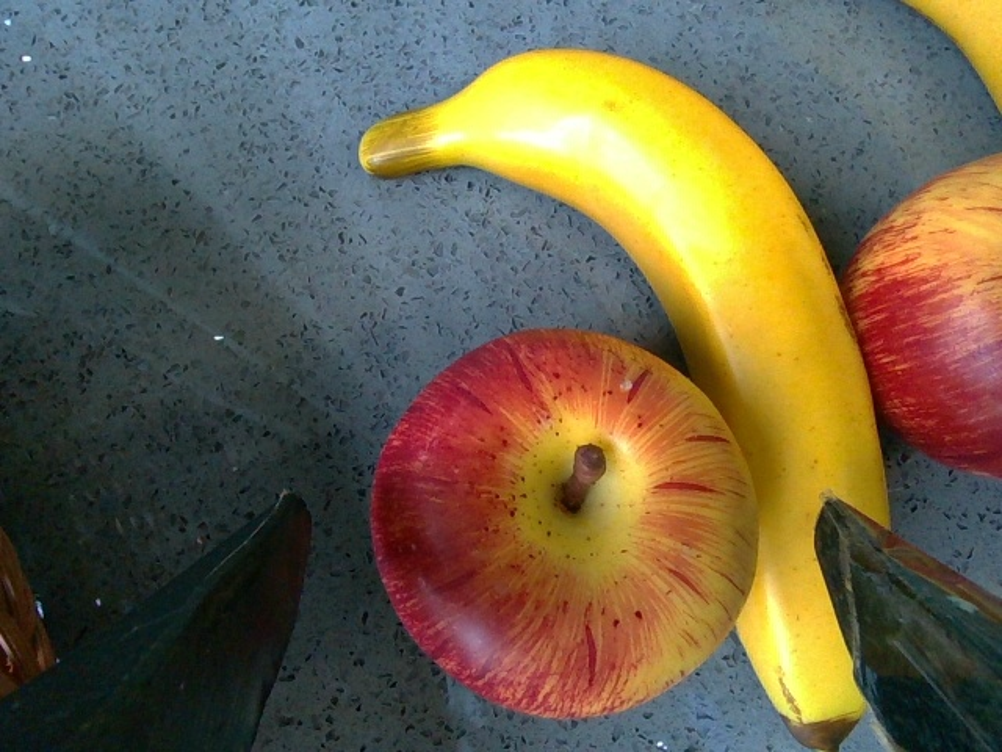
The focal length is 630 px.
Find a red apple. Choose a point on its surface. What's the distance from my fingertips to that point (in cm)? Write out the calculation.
Where the fingertips would meet: pixel (553, 517), depth ≈ 10.2 cm
Red apple: pixel (565, 516), depth ≈ 10.9 cm
Ahead = object depth - fingertip depth = 10.9 - 10.2 = 0.7 cm
Right of the fingertips ≈ 0.3 cm
Down from the fingertips ≈ 0.1 cm
Distance = √(ahead² + right² + down²) = √(0.7² + 0.3² + 0.1²) = 0.8 cm
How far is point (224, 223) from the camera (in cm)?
18.2
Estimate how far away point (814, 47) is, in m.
0.20
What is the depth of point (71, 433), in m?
0.17
